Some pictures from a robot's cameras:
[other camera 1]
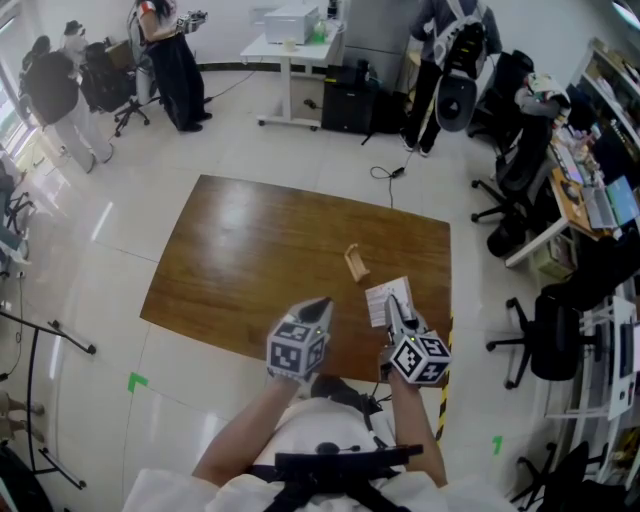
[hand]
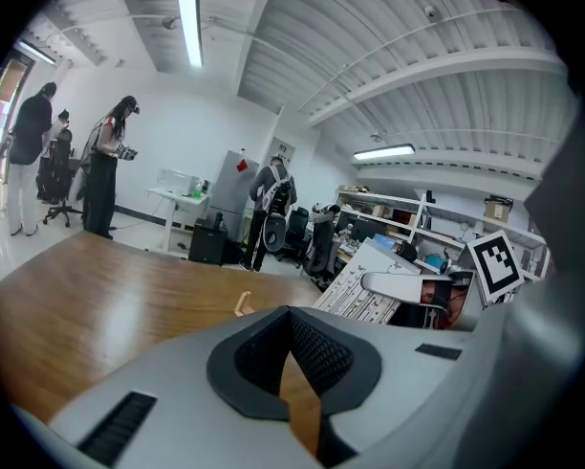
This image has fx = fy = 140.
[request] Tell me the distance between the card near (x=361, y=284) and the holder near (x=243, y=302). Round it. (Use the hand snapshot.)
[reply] 1 foot.
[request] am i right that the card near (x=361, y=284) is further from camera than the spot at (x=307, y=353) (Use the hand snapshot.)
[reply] Yep.
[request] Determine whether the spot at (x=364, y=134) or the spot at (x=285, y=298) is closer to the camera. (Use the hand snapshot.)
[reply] The spot at (x=285, y=298).
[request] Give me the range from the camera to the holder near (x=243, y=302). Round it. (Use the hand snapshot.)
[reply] 1 foot.
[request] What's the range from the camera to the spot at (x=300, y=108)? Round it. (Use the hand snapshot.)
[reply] 7 feet.
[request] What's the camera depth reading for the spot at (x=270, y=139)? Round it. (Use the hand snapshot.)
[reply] 8 feet.
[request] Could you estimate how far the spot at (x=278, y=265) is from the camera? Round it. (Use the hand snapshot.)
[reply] 8 feet.
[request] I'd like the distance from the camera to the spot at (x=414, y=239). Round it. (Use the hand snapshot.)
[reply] 6 feet.
